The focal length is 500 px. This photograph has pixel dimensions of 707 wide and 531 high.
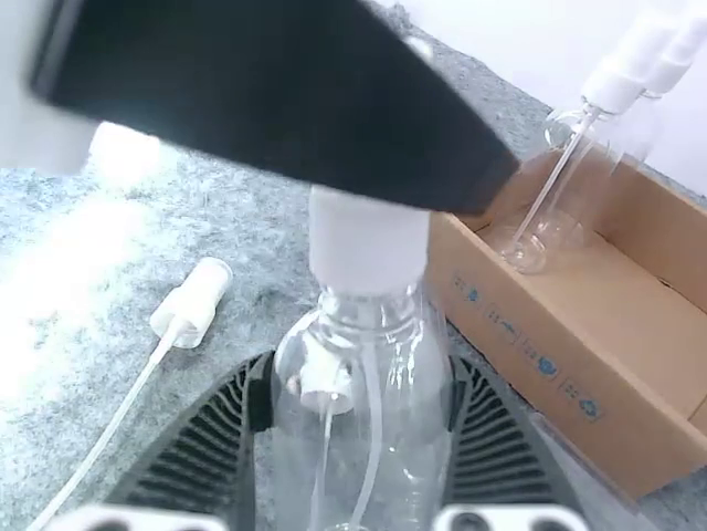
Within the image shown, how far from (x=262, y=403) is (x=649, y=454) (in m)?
0.165

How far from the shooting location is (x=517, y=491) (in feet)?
0.270

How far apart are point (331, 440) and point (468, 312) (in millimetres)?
150

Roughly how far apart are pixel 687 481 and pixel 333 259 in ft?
0.728

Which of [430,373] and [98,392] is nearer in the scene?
[430,373]

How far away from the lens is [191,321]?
8.26 inches

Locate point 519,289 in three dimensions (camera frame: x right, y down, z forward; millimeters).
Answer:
(69, 10, 220)

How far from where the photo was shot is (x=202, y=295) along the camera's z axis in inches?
8.41

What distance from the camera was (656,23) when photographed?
0.700 feet

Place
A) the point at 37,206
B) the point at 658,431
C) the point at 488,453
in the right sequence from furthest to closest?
the point at 37,206 → the point at 658,431 → the point at 488,453

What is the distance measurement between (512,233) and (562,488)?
231mm

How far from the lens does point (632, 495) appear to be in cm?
21.3

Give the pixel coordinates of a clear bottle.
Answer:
(359, 441)

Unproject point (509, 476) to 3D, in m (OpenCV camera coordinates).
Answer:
(0.025, 0.036, 0.086)

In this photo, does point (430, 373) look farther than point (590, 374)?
No

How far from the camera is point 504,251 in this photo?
291 millimetres

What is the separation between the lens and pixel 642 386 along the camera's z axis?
7.62 inches

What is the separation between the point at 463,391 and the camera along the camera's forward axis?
114 millimetres
